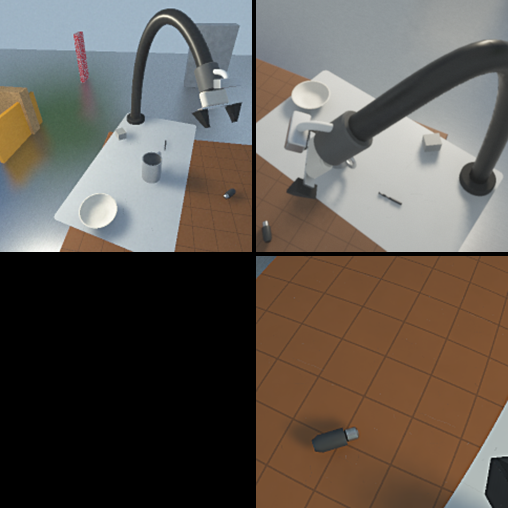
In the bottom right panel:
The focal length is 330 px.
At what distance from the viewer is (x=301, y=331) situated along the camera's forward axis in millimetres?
395

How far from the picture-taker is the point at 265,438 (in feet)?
1.077

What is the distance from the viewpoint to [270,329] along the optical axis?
1.293ft

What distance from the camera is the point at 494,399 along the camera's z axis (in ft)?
1.191

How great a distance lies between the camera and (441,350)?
1.280ft

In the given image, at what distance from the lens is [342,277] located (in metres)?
0.441

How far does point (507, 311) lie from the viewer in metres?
0.428

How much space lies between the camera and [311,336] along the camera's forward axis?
391 millimetres

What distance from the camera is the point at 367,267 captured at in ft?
1.482
